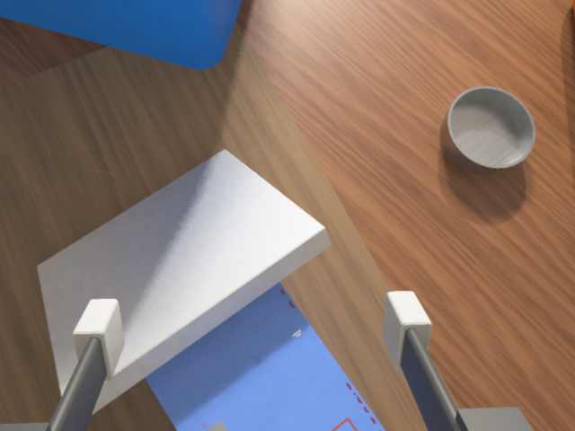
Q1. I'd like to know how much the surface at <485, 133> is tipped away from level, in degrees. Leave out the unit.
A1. 0

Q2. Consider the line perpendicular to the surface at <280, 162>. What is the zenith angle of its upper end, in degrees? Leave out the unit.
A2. 0

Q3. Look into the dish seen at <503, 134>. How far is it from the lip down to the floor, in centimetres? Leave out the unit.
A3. 1.1

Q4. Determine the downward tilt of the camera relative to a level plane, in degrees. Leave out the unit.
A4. 74

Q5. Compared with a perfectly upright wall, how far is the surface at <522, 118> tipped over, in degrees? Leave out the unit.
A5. 6

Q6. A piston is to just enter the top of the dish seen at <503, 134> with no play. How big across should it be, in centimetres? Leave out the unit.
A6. 4.7

